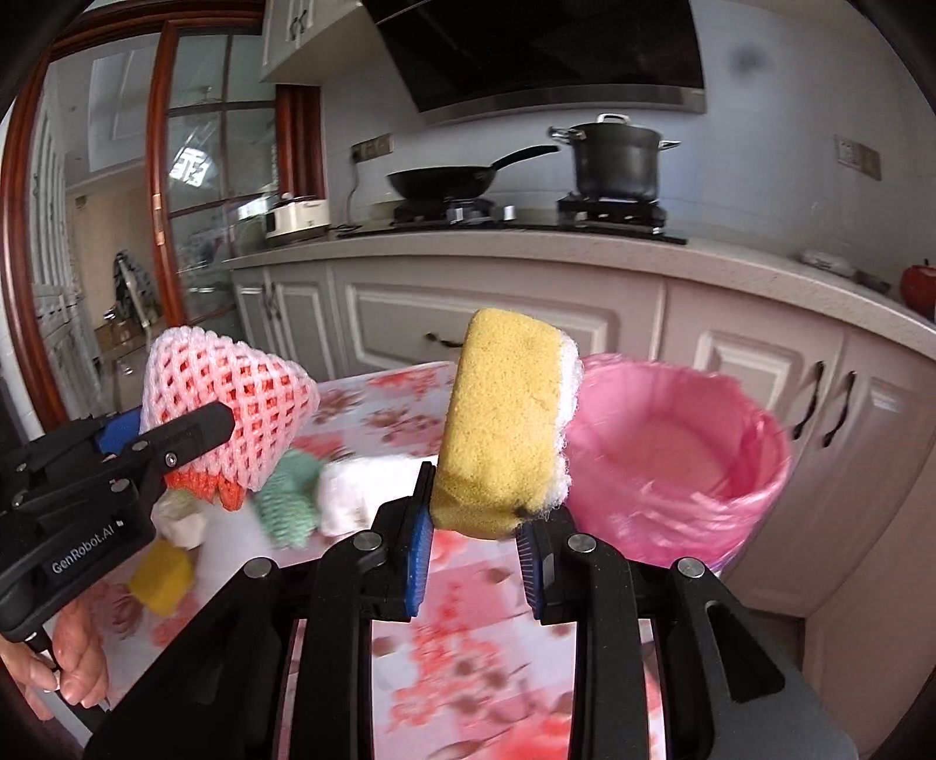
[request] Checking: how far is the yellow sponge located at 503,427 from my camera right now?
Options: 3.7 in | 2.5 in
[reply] 3.7 in
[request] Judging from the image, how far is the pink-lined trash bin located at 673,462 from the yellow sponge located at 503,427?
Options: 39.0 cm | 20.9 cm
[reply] 39.0 cm
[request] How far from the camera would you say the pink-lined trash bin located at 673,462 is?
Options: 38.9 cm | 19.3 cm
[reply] 38.9 cm
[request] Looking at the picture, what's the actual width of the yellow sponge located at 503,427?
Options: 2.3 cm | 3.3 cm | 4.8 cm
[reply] 3.3 cm
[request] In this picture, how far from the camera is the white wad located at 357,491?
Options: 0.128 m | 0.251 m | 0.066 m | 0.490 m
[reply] 0.251 m
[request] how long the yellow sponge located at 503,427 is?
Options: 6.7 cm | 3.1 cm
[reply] 6.7 cm
